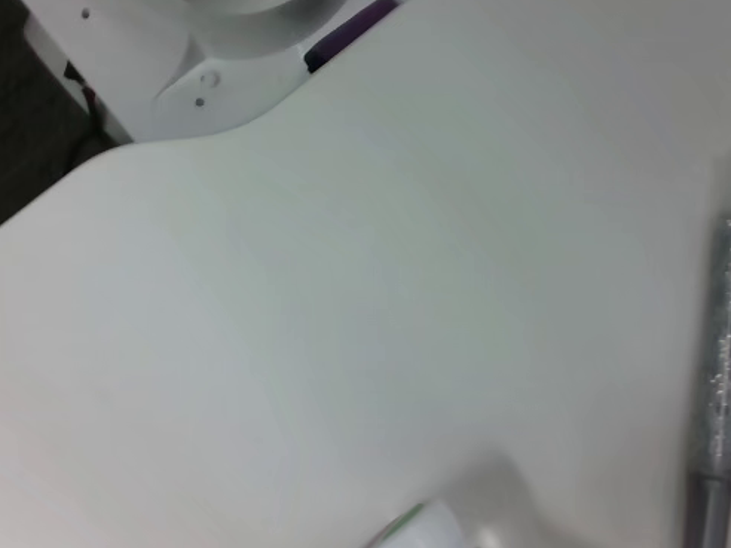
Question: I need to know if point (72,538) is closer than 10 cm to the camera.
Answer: No

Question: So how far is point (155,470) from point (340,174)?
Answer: 10.9 cm

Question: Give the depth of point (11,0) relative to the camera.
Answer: 111.5 cm

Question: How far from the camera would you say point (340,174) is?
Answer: 29.1 cm

